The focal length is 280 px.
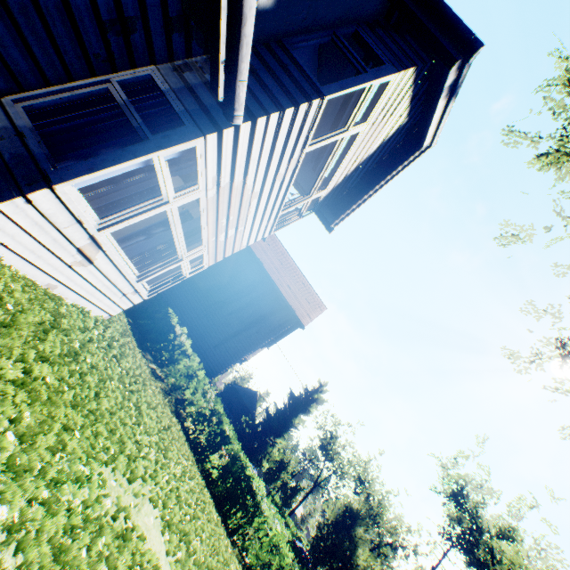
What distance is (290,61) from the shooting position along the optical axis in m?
4.09

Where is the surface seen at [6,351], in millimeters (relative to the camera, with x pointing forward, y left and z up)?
(2379, 2323, -554)

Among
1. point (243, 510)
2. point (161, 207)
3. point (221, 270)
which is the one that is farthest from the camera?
point (221, 270)

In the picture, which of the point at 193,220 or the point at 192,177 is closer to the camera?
the point at 192,177

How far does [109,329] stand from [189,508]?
13.3 ft

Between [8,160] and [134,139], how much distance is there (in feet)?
4.01

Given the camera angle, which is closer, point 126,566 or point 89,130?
point 126,566

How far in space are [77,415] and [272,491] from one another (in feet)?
235

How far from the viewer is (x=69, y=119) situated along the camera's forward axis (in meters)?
3.30

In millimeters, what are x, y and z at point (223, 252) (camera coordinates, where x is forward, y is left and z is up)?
(6910, 1479, 788)

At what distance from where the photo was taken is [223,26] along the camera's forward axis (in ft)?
7.77

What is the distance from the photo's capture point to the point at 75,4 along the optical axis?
261 centimetres

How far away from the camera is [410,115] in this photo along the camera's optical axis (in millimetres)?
6383

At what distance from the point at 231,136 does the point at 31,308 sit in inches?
119

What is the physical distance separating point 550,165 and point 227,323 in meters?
15.3

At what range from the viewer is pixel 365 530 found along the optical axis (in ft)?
61.5

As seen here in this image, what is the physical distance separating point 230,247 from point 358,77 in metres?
4.16

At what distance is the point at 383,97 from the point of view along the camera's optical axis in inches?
196

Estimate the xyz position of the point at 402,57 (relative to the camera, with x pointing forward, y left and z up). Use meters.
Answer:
(4.76, -1.96, 3.80)

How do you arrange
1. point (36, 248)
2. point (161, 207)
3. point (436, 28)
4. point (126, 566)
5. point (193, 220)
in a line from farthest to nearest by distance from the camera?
point (193, 220) → point (436, 28) → point (161, 207) → point (36, 248) → point (126, 566)

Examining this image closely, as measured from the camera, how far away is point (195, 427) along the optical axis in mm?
10984

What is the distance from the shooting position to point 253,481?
10195 mm

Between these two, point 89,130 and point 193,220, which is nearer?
point 89,130
